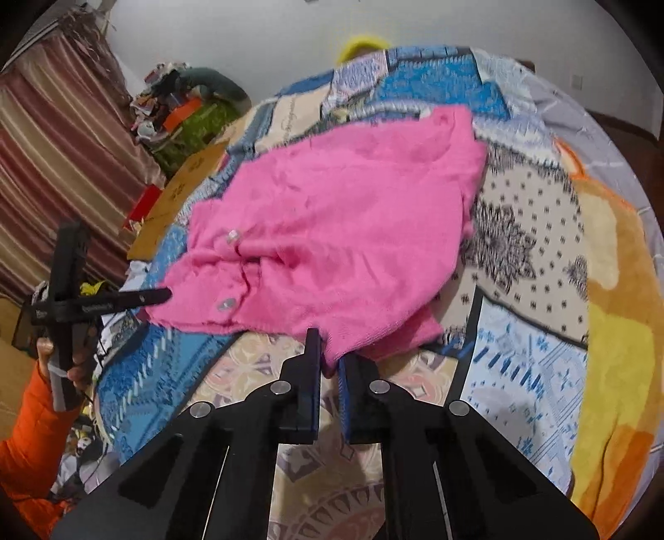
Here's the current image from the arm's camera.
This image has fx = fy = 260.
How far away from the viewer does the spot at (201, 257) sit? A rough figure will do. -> Close to 23 centimetres.
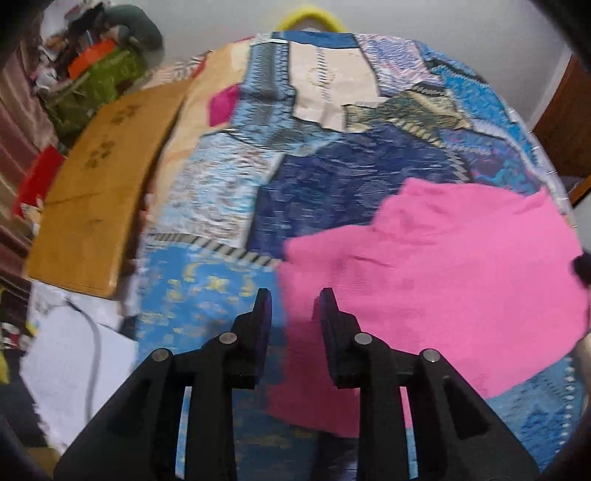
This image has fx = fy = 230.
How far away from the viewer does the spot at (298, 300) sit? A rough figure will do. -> Close to 14 centimetres.
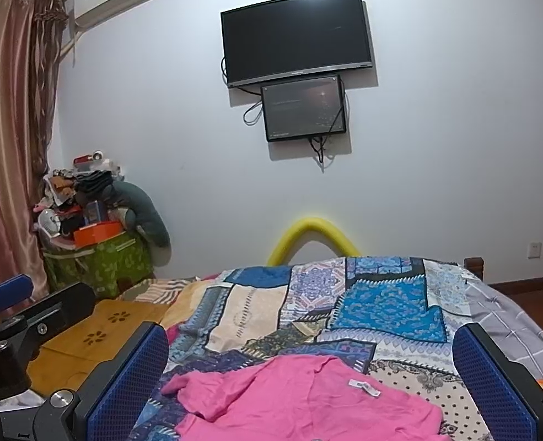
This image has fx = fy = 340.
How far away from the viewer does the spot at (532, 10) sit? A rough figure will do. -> Close to 119 centimetres.
